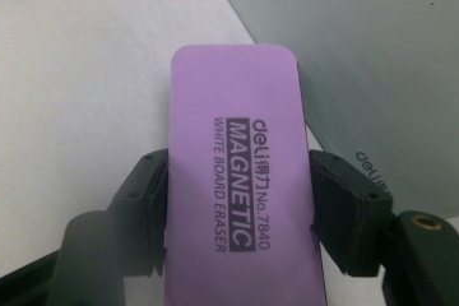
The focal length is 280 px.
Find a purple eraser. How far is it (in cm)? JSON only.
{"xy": [242, 260], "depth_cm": 7.4}
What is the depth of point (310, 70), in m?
0.123
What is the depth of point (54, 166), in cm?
12.3
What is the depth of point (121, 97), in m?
0.133
